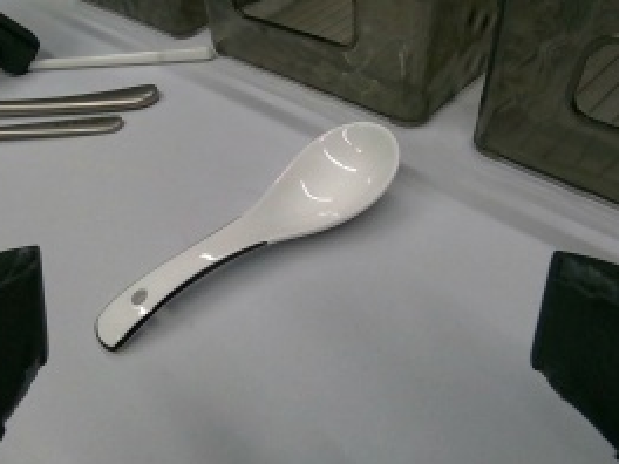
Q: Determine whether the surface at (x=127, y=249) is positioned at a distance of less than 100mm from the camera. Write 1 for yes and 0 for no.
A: 0
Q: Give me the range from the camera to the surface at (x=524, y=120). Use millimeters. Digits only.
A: 210
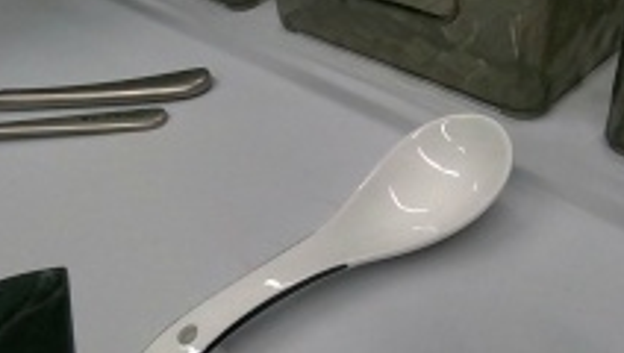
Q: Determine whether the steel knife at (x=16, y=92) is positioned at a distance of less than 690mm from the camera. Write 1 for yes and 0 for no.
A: 1
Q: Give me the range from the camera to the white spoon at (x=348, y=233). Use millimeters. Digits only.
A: 202
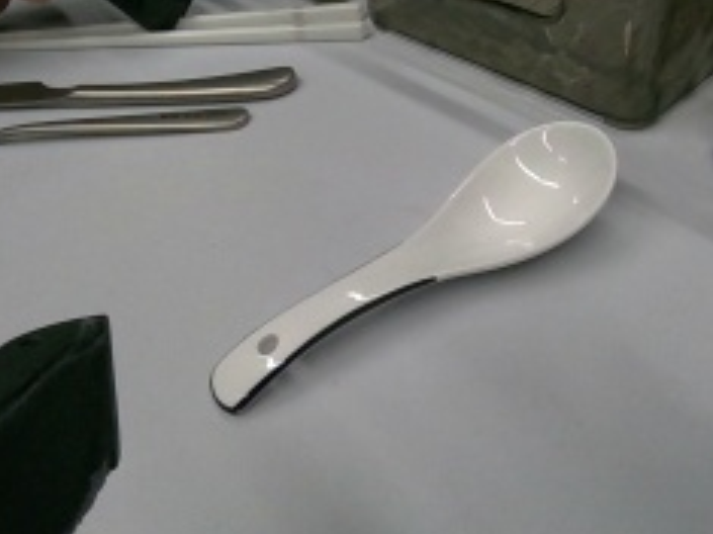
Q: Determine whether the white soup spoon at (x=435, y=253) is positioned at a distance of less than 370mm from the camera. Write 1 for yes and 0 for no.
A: 1
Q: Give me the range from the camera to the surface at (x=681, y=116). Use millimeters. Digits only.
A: 229
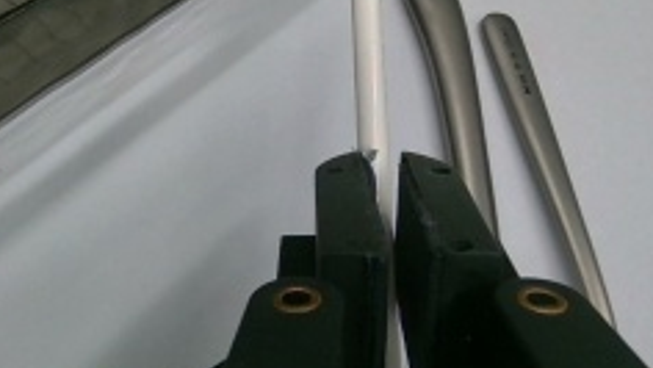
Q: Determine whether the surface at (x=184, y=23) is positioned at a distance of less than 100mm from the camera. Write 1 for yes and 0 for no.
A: 0
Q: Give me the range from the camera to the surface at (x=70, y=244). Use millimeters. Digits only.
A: 157
